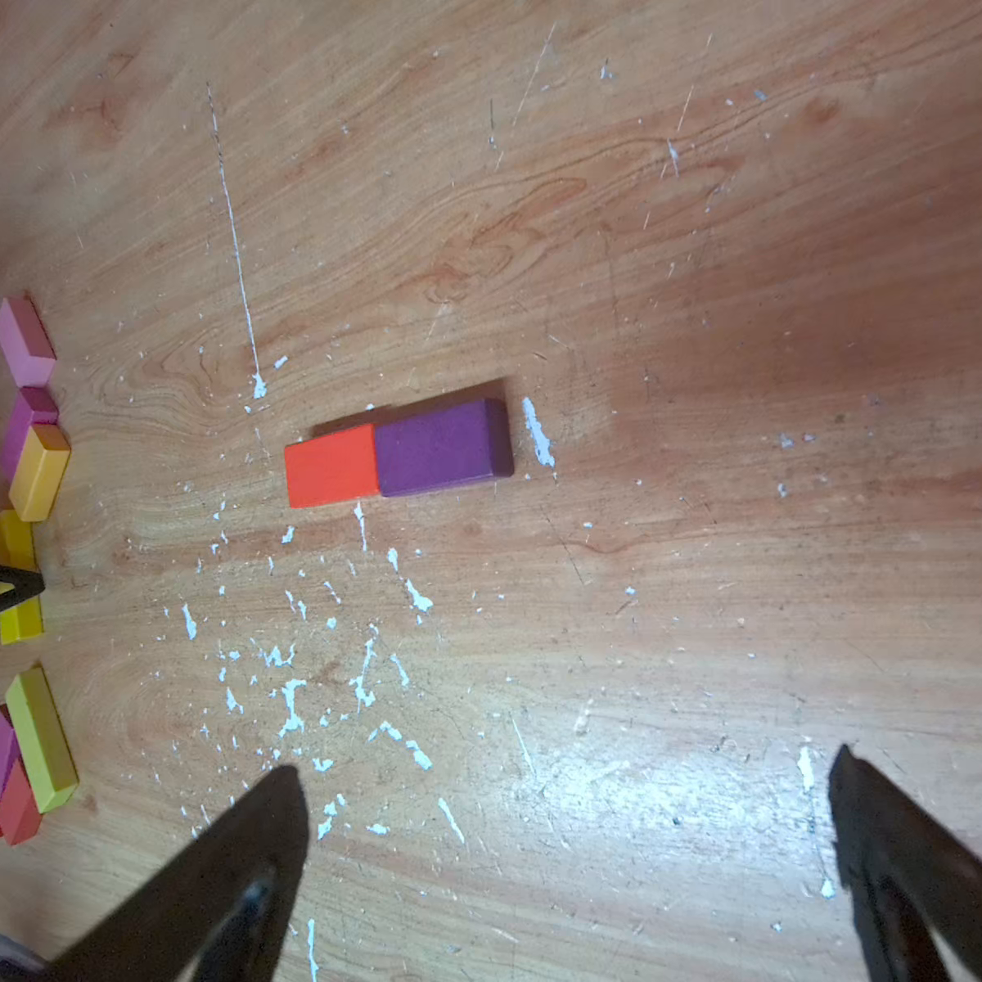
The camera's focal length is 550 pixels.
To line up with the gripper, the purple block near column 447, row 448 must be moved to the right in this image.
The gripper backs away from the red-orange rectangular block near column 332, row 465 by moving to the right.
